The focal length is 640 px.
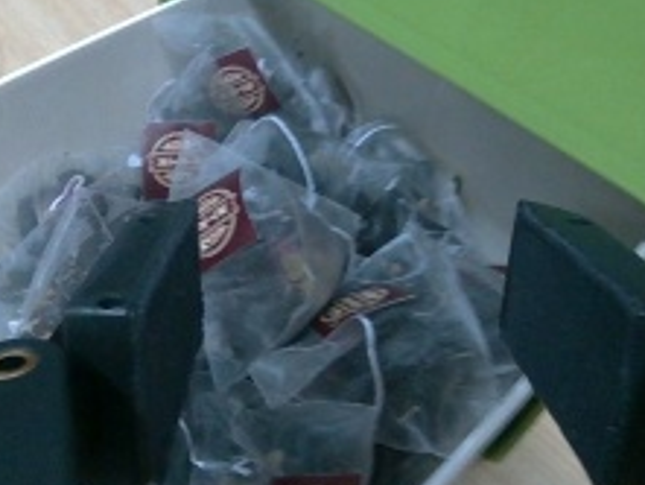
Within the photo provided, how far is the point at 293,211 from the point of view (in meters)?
0.135

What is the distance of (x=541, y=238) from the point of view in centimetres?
9.0

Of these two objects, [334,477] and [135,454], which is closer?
[135,454]

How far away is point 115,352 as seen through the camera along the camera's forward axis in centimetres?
6.7

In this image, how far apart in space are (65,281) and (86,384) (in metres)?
0.072

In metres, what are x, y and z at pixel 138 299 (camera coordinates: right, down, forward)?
(-0.020, 0.006, 0.069)

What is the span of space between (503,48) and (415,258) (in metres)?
0.056

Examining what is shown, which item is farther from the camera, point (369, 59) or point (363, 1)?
point (369, 59)

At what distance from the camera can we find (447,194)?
0.610 feet

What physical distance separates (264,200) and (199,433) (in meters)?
0.051

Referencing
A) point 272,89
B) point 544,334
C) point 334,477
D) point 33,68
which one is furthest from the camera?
point 272,89

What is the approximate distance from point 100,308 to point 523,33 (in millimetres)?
133

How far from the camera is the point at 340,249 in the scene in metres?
0.137

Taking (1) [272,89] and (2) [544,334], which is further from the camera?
(1) [272,89]

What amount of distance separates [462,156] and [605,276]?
11.4 cm

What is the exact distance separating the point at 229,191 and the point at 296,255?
0.019 metres

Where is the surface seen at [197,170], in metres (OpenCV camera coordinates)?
(-0.030, -0.017, 0.148)

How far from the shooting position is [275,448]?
0.128 metres

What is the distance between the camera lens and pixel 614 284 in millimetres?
75

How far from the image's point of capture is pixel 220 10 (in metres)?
0.183

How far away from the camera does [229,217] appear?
128 mm

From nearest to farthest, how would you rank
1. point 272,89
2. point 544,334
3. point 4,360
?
point 4,360 < point 544,334 < point 272,89

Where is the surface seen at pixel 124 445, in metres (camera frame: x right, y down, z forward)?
(-0.022, 0.023, 0.071)
